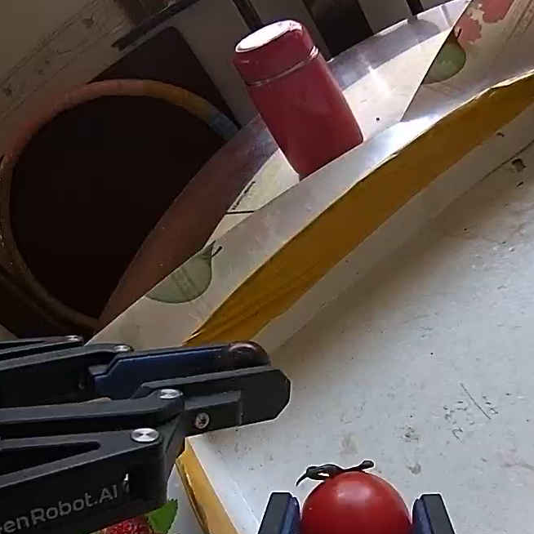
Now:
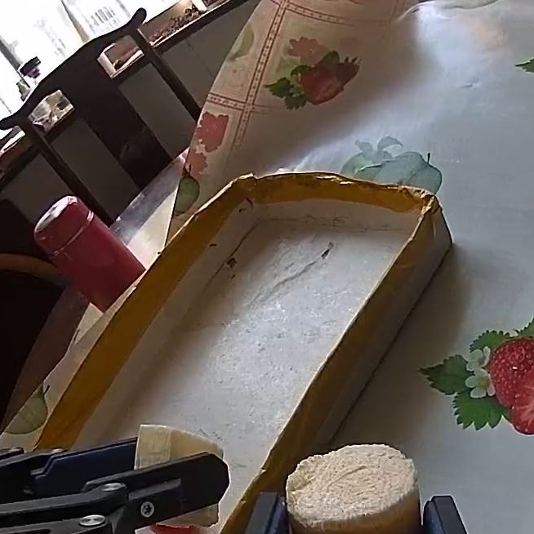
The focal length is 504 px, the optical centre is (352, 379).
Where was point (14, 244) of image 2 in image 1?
[173, 74]
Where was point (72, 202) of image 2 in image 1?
[293, 29]
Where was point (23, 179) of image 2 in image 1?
[198, 9]
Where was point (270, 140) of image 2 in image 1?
out of view
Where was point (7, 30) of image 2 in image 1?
out of view
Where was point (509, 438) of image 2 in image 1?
out of view
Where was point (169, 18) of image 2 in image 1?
out of view
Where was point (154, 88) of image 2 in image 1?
out of view
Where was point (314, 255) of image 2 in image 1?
out of view
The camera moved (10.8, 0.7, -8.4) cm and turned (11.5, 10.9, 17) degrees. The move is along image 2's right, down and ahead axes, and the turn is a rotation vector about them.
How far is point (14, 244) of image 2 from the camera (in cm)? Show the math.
In image 1: (173, 74)
Lens distortion: too large to triangulate
Depth by eye ≈ 110.8 cm
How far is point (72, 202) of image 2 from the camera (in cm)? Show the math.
In image 1: (293, 29)
Lens distortion: too large to triangulate
Depth by eye ≈ 42.7 cm
